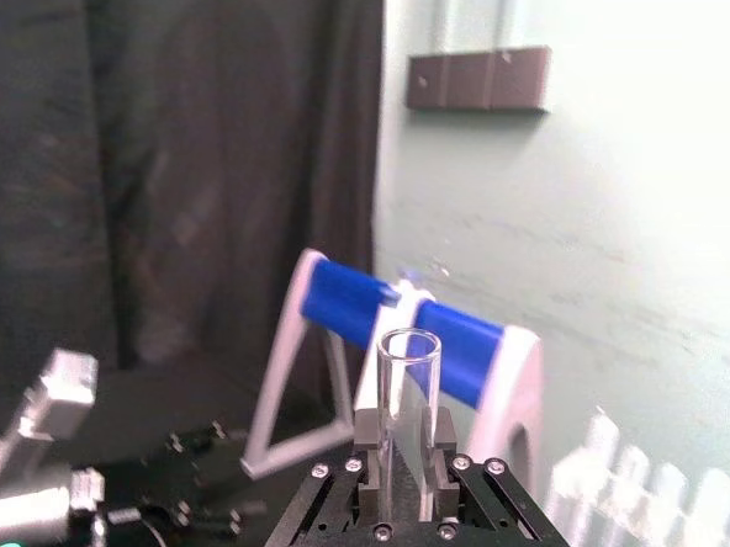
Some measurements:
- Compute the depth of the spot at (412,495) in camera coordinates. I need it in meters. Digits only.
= 0.140
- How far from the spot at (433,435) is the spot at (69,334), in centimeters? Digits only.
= 74.8
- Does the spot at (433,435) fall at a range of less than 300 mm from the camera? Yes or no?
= yes
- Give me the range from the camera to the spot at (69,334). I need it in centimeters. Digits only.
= 72.5
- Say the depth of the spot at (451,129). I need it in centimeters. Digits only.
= 85.1
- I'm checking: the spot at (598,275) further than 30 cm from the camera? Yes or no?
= yes
